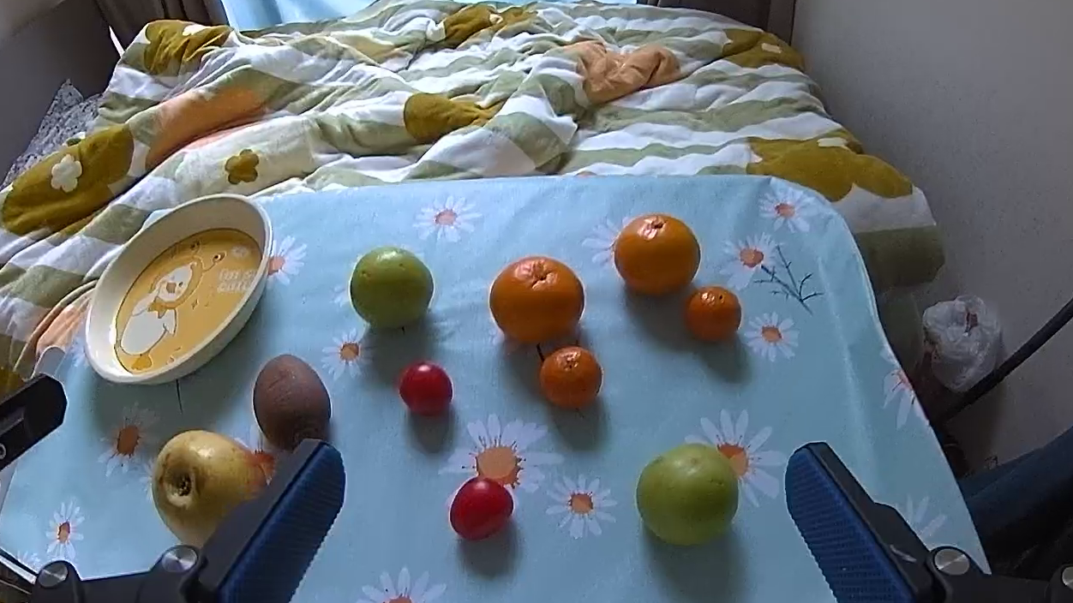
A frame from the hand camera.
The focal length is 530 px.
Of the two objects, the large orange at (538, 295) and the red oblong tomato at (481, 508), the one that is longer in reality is the large orange.
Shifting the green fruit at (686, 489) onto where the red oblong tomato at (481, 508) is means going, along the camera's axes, 10 cm to the left, 2 cm down and 2 cm forward.
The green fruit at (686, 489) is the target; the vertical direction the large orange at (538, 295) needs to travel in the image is down.
